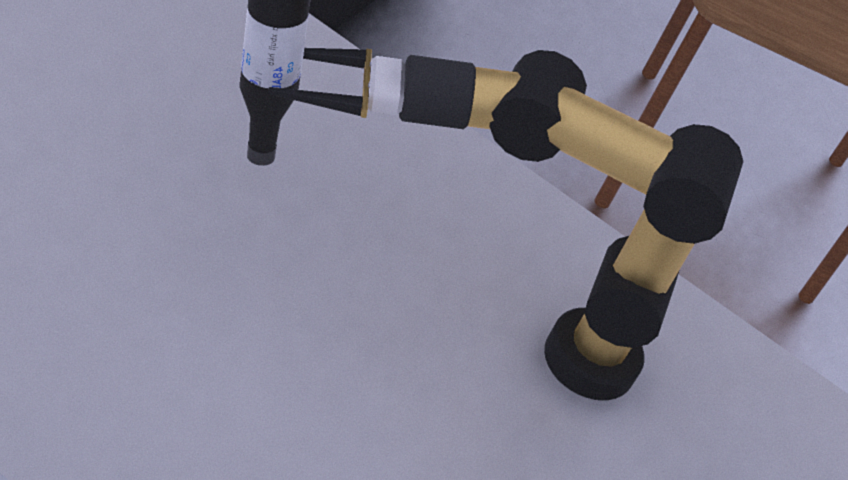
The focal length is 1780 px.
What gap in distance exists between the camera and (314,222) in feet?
6.319

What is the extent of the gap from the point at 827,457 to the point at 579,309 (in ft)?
1.032

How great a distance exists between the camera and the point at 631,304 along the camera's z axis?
178.0 cm

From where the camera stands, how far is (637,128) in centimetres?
173.3

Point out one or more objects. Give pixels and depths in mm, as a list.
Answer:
- bottle (271,68): 1754 mm

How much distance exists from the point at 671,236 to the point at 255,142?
443 millimetres

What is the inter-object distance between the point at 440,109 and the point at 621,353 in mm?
322

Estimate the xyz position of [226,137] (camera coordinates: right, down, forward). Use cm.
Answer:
(-21.8, -11.3, 197.0)

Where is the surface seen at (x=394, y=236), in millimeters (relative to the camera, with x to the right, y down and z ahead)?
(-32, -4, 1949)

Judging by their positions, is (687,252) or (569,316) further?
(569,316)

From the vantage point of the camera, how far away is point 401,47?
312.0 cm

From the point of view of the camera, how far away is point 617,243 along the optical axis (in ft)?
6.029

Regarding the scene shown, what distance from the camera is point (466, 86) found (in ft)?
5.830

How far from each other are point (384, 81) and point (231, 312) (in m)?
0.280

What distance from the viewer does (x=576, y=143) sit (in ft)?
5.767

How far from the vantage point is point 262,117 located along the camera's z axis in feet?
5.929

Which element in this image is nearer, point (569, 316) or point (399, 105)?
point (399, 105)

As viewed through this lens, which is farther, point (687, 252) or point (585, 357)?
point (585, 357)
